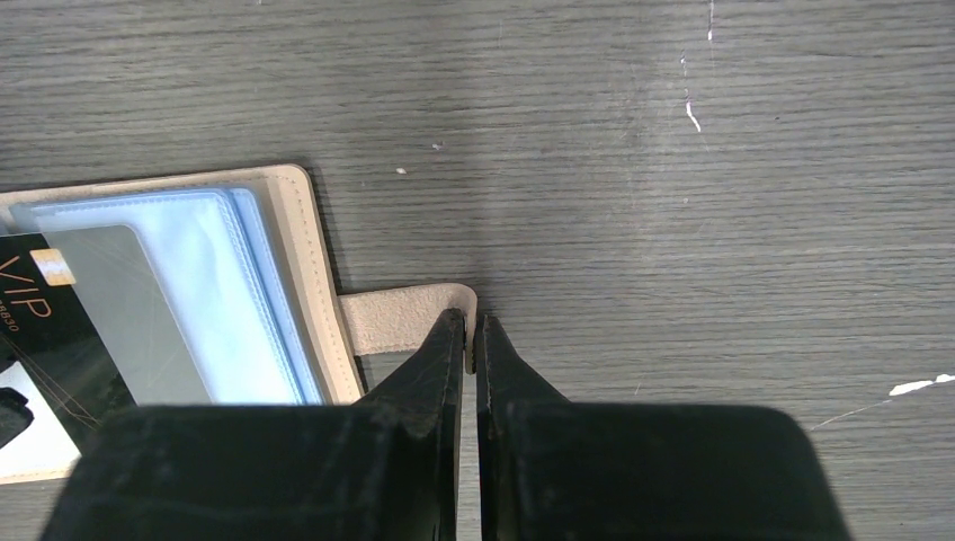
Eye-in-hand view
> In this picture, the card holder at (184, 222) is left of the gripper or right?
left
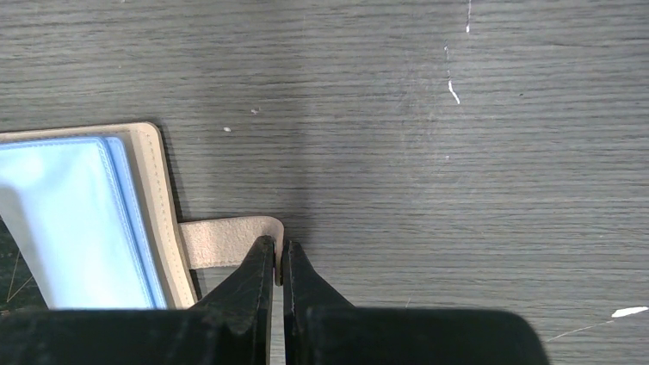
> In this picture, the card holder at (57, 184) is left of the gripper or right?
left
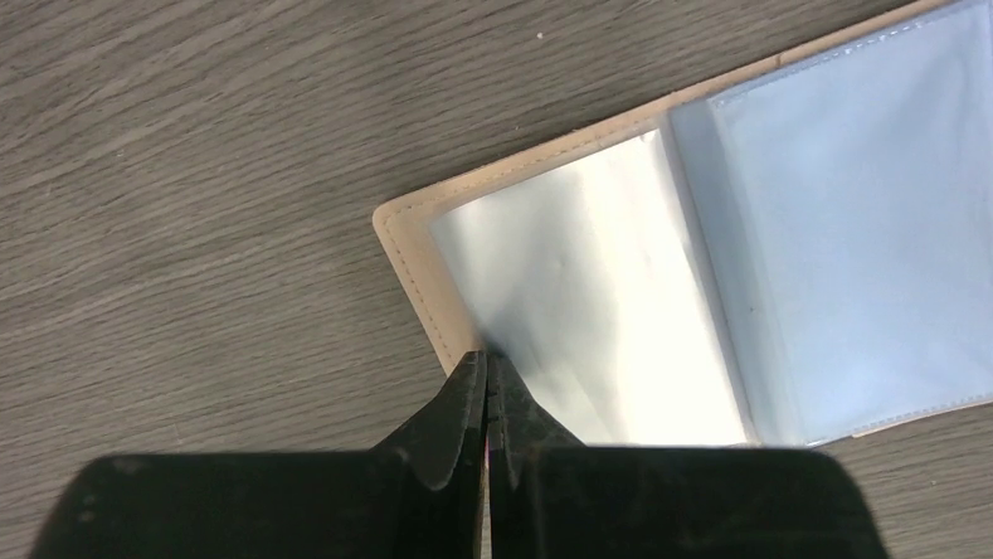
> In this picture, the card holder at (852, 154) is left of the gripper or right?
right
